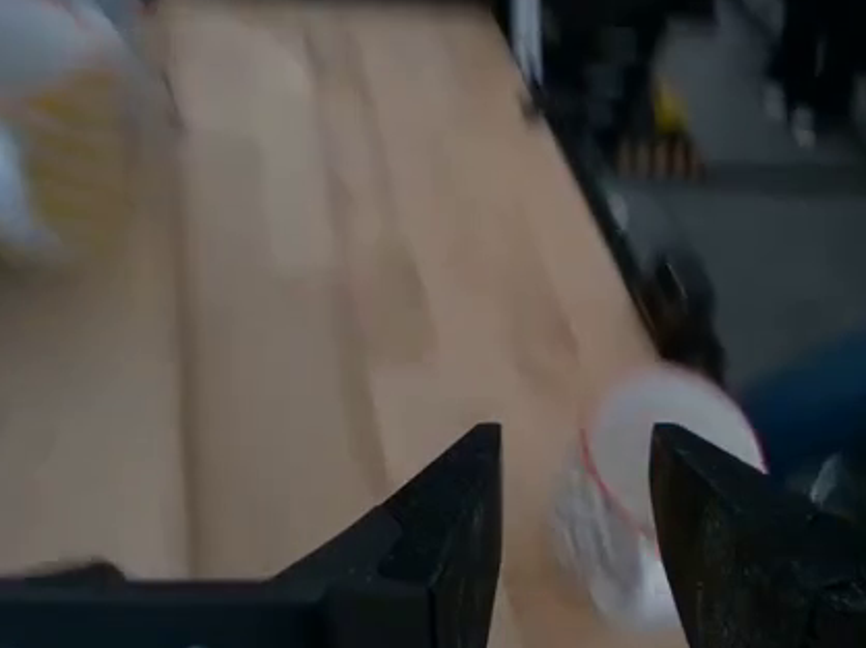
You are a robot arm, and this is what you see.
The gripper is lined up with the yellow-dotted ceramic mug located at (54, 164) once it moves 21.2 centimeters to the left and 3.1 centimeters up.
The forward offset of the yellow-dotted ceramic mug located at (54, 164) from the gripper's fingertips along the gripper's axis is 19.4 centimeters.
